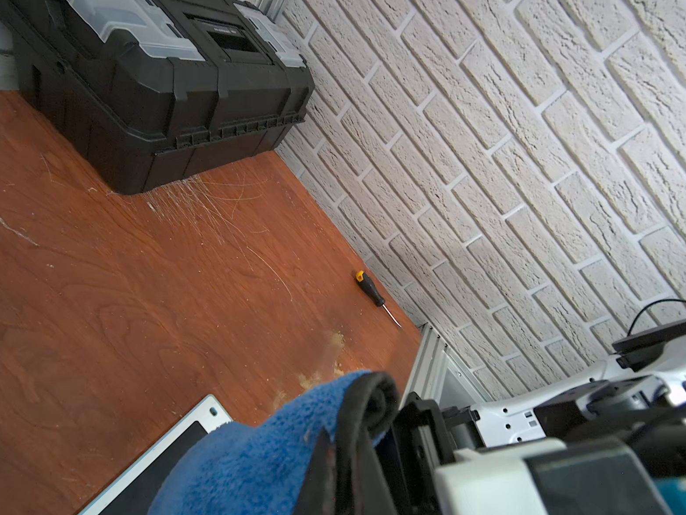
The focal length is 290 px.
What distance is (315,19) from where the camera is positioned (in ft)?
1.86

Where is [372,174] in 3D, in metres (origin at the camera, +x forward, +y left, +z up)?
(0.634, -0.063, 0.163)

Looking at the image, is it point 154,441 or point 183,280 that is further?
point 183,280

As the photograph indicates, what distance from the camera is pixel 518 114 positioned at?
1.604 ft

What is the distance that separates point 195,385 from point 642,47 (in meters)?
0.71

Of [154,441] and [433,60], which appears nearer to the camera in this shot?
[154,441]

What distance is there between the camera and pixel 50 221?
13.35 inches

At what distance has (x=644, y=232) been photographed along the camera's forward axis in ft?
1.55

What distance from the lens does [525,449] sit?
0.09 m

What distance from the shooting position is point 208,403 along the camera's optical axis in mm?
344

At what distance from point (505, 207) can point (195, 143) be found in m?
0.53

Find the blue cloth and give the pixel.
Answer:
[248,465]

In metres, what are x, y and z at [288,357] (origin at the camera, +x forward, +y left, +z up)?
(0.445, 0.083, -0.143)

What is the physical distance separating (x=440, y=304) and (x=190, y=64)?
1.999 ft

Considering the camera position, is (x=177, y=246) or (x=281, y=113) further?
(x=281, y=113)

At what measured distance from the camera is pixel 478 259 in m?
0.61

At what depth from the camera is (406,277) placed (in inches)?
27.35

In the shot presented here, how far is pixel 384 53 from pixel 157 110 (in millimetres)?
399
